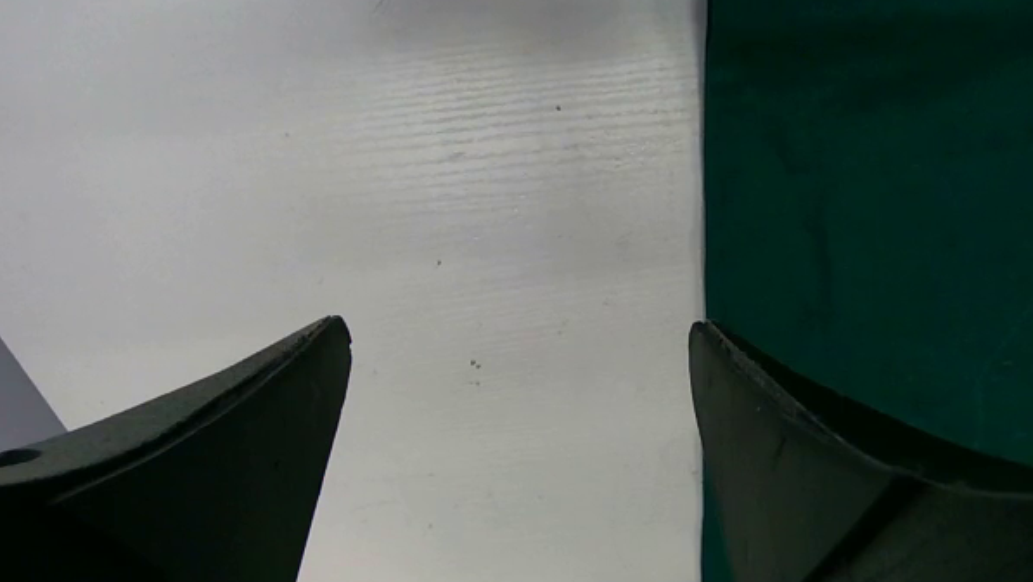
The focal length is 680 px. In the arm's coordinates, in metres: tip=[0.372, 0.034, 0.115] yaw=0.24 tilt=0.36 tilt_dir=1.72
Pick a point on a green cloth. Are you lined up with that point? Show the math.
Green cloth: at (902, 73)
Where the gripper would land: (524, 158)
Offset right in the picture ≈ 0.121 m
Offset up in the picture ≈ 0.032 m
Picture right, in the arm's axes = (cos(yaw), sin(yaw)) = (cos(0.24), sin(0.24)) = (0.971, 0.238)
Picture up, in the arm's axes = (-sin(yaw), cos(yaw)) = (-0.238, 0.971)
Move = offset right × picture right + offset up × picture up = 0.121 × (0.971, 0.238) + 0.032 × (-0.238, 0.971) = (0.110, 0.060) m
Target = tip + move = (0.372, 0.034) + (0.110, 0.060) = (0.482, 0.094) m
Distance to move = √(0.110² + 0.060²) = 0.125 m
Lined up (within 0.02 m)? 0.125 ≥ 0.02, so no
